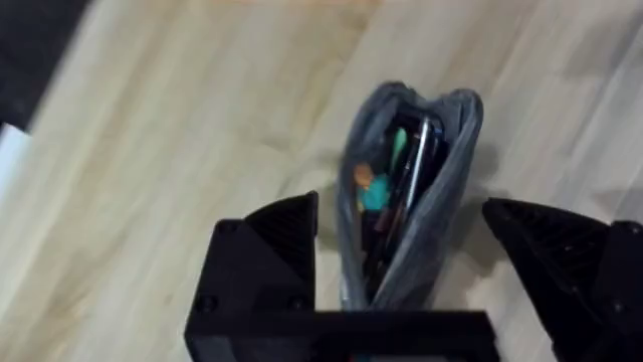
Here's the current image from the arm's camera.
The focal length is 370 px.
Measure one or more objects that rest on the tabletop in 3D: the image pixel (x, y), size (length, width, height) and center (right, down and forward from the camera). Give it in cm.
- gray pencil case: [408, 284], [18.9, 10.0, 9.4], [6.6, 1.1, 32.2] cm

